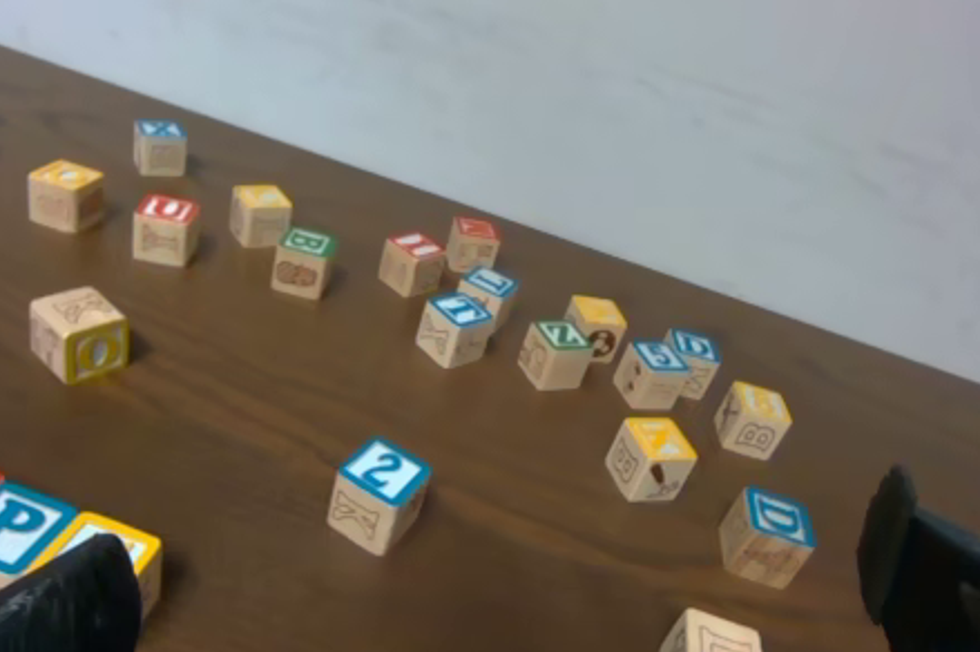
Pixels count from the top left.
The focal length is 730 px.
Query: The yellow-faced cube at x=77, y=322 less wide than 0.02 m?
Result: Nope
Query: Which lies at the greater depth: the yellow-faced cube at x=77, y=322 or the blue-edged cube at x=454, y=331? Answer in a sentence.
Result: Between the yellow-faced cube at x=77, y=322 and the blue-edged cube at x=454, y=331, the one lying at greater depth is the blue-edged cube.
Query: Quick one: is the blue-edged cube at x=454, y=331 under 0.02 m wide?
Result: Nope
